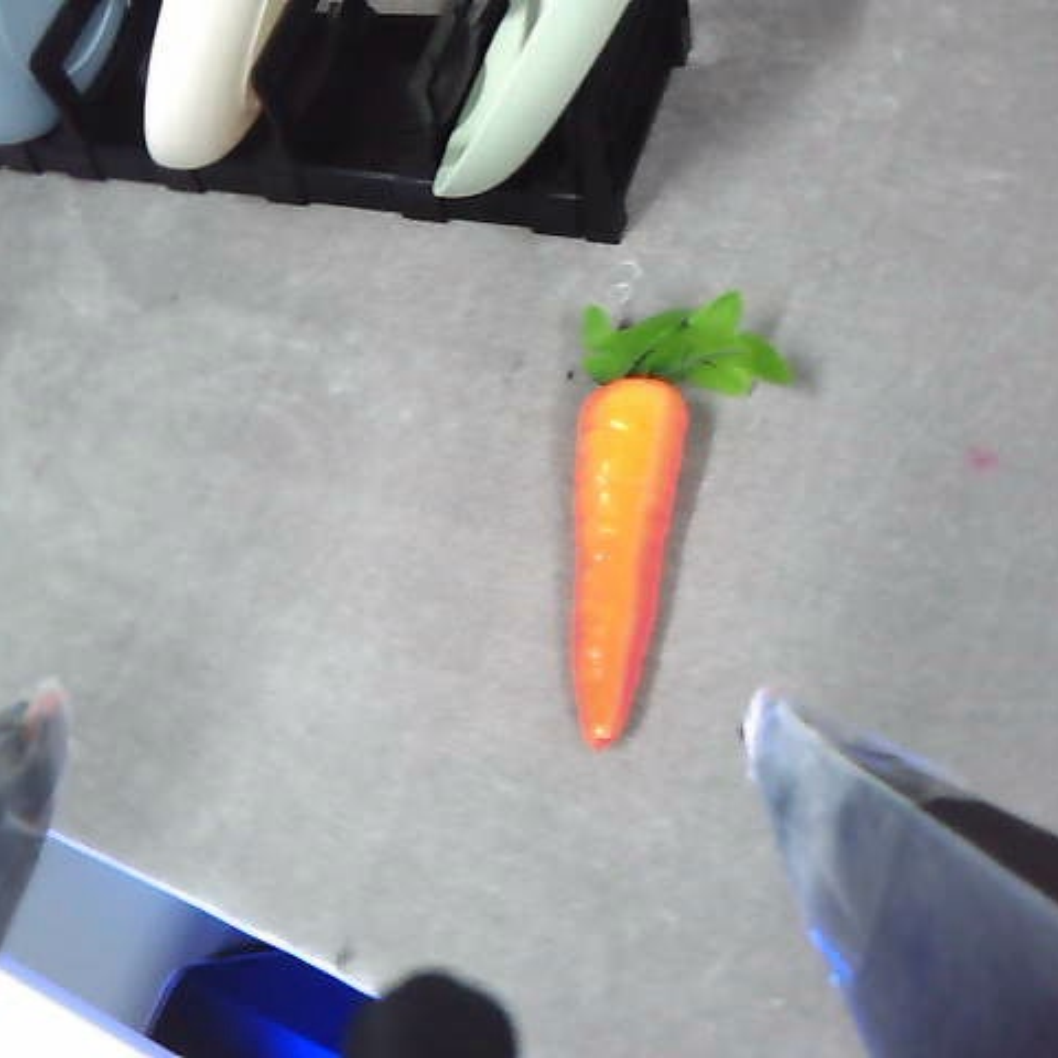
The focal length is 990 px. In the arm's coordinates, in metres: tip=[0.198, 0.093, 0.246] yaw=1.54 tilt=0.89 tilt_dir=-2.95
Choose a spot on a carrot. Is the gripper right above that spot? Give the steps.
Carrot: pixel (635, 413)
Where the gripper would land: (586, 925)
Gap right in the image: about 0.035 m
Gap up in the image: about 0.173 m
Image right, in the arm's axes = (cos(yaw), sin(yaw)) = (cos(1.54), sin(1.54)) = (0.031, 1.000)
Image up, in the arm's axes = (-sin(yaw), cos(yaw)) = (-1.000, 0.031)
Move = gap right * image right + gap up * image up = 0.035 * (0.031, 1.000) + 0.173 * (-1.000, 0.031) = (-0.172, 0.040) m
New position = tip + move = (0.198, 0.093) + (-0.172, 0.040) = (0.026, 0.133) m
Length of the move = sqrt((-0.172)^2 + 0.040^2) = 0.177 m
Lined up (within 0.02 m)? 0.177 >= 0.02, so no
